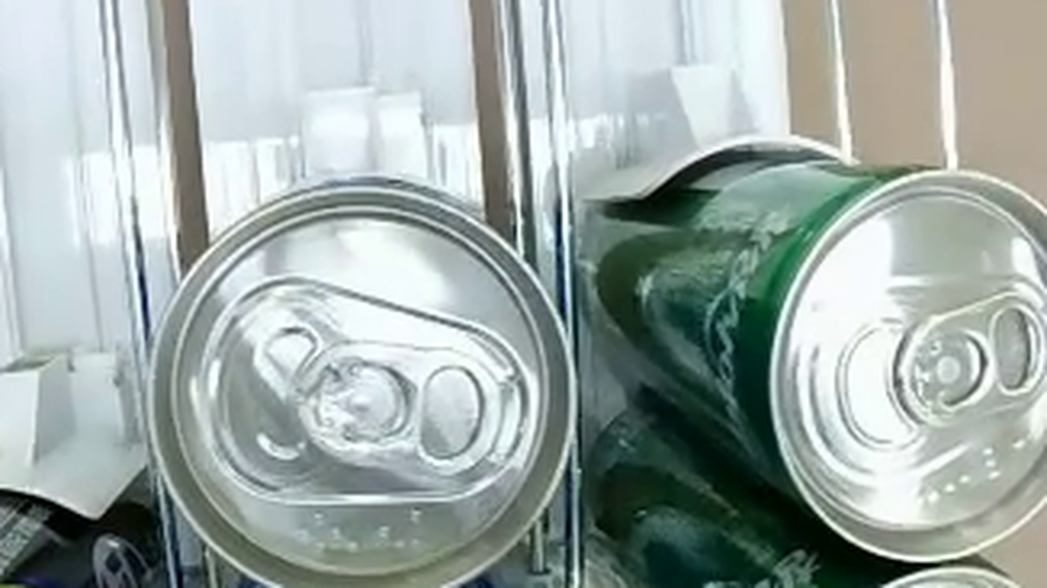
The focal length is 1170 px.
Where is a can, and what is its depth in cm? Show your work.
Position in the image: (358, 371)
Endpoints: (210, 249), (510, 548)
Size in pixels = sqrt((510 - 210)**2 + (548 - 249)**2) = 424 px
Real size ~ 5.0 cm
Depth = focal length * real size / size in pixels = 1170 * 5.0 / 424 = 13.8 cm
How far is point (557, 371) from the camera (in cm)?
13.6
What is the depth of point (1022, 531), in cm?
29.4
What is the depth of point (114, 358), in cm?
26.9
